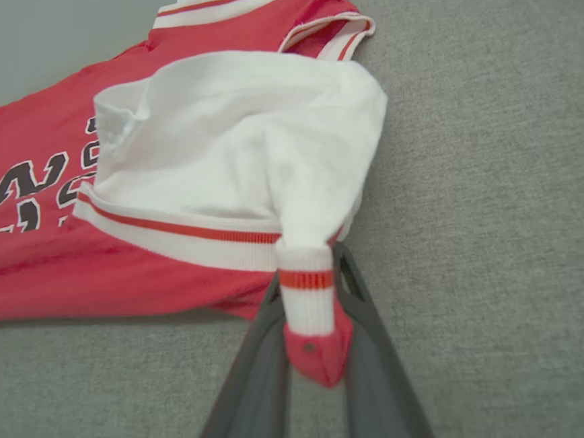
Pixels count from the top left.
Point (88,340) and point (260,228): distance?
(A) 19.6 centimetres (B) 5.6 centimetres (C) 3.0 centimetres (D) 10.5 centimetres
(D) 10.5 centimetres
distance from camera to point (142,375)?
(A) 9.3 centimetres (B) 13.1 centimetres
(B) 13.1 centimetres
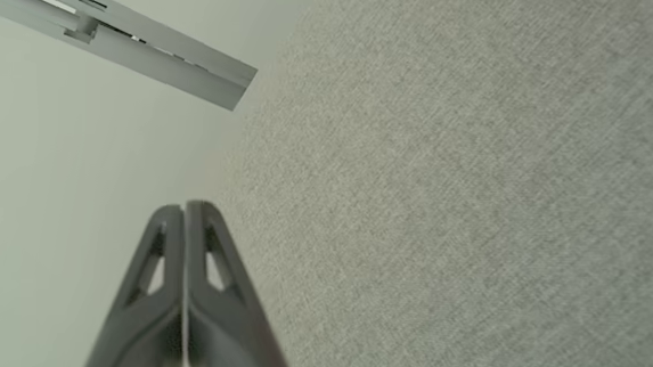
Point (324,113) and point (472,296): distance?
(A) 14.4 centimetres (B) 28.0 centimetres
(A) 14.4 centimetres
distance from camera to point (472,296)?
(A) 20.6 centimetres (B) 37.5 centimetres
(A) 20.6 centimetres
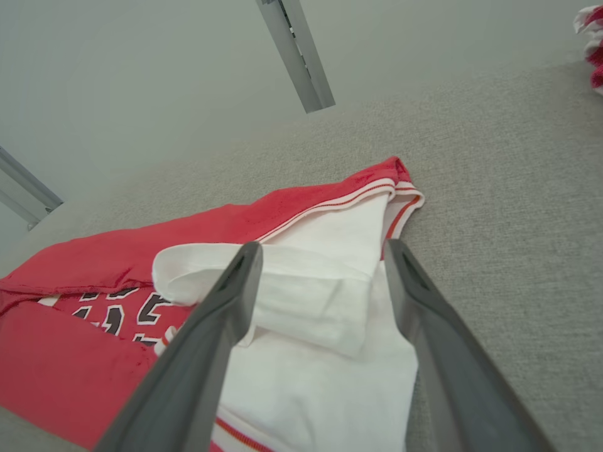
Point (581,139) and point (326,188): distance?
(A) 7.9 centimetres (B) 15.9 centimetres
(B) 15.9 centimetres
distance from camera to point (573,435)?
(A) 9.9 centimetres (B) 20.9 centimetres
(A) 9.9 centimetres
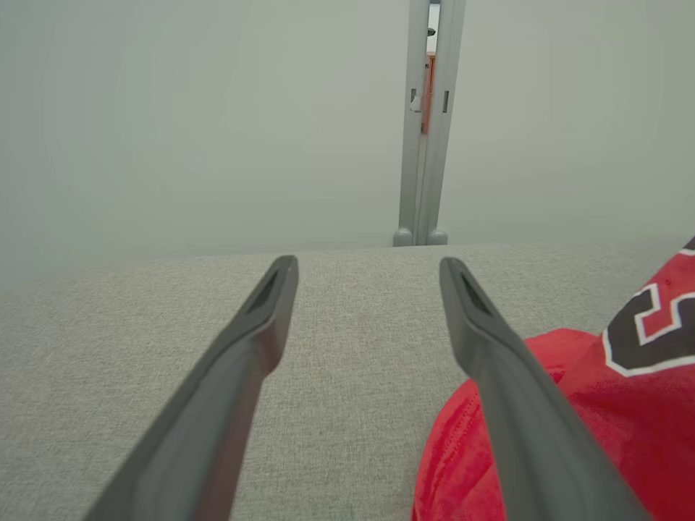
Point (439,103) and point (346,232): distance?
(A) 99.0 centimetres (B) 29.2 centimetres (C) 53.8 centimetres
(B) 29.2 centimetres
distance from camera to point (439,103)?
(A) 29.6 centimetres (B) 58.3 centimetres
(B) 58.3 centimetres
